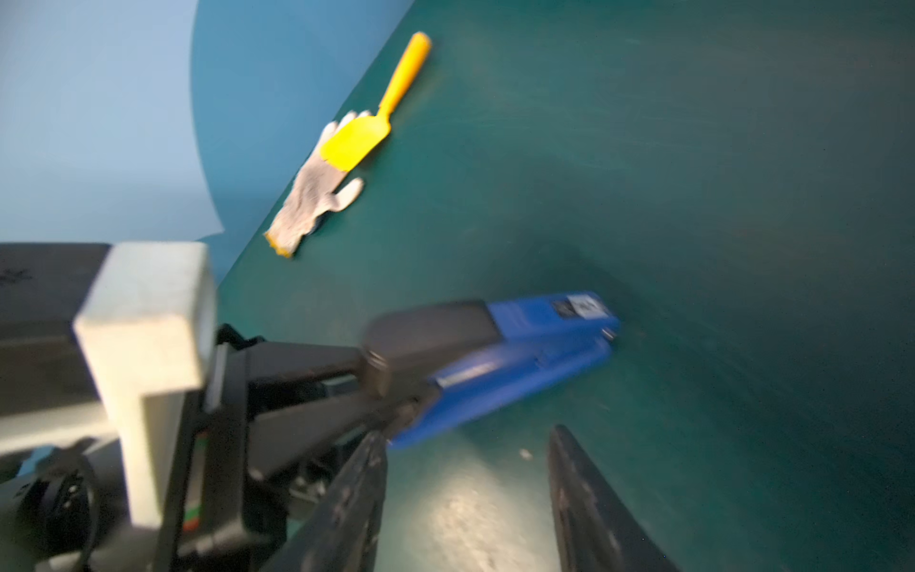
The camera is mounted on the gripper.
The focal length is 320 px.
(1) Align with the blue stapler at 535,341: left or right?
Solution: Right
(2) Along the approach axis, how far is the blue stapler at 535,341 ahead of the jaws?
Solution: 6.3 cm
